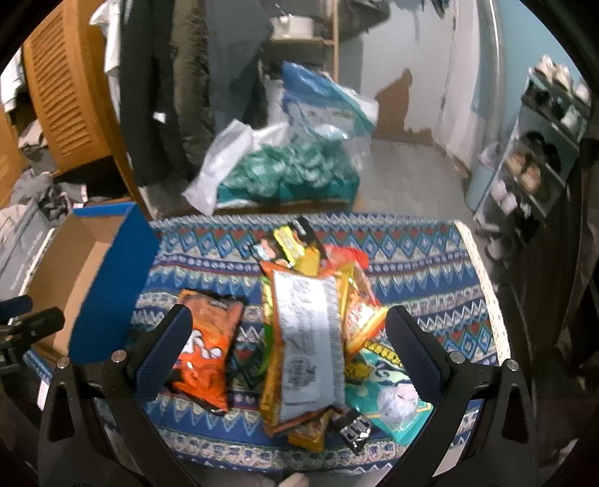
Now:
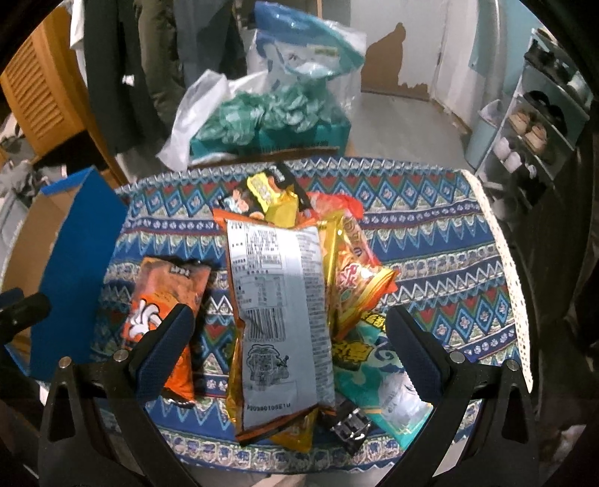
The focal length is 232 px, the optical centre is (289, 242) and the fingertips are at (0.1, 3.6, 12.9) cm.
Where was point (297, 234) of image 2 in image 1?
[322, 282]
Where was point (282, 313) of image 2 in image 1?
[312, 336]
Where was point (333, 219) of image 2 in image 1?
[346, 271]
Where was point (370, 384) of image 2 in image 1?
[371, 395]
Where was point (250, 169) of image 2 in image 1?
[275, 221]
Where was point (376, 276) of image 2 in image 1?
[377, 314]
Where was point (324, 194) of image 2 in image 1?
[337, 246]
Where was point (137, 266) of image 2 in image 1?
[173, 296]
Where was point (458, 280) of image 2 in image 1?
[446, 317]
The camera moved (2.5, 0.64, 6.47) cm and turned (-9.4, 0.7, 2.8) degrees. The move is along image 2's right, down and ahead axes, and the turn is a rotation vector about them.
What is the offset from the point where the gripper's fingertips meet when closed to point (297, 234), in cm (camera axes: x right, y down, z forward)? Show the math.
Match in image 1: (322, 282)
Lens distortion: small
Without the rotation = (322, 282) rotated by (9.4, -0.7, -2.8) degrees = (320, 242)
Disparity in x = 320 − 297 = 23 px
Pixels from centre = 320 − 289 = 31 px
Depth = (focal length × move right − pixels from centre × move ahead) ÷ disparity = (232 × 2.5 − 31 × 6.47) ÷ 23 = (580 − 200.57) ÷ 23 = 379.43 ÷ 23 = 16.5 cm
Right of the camera = (x − centre x) × depth ÷ focal length = (297 − 289) × 16.5 ÷ 232 = 0.6 cm
Down from the camera = (y − centre y) × depth ÷ focal length = (234 − 242) × 16.5 ÷ 232 = -0.6 cm
From the fingertips = (right, down, depth) − fingertips = (0.6, -0.6, 16.5) − (0.1, 3.6, 12.9) = (0.5, -4.2, 3.6) cm
Is that point where the fingertips would close? no
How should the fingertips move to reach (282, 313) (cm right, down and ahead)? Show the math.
Match in image 1: (312, 336)
Lens distortion: too large to triangulate
Depth ≈ 13.2 cm
Right of the camera ≈ -0.5 cm
Down from the camera ≈ 4.2 cm
From the fingertips = (right, down, depth) − fingertips = (-0.5, 4.2, 13.2) − (0.1, 3.6, 12.9) = (-0.6, 0.6, 0.3) cm
Is that point where the fingertips would close? yes
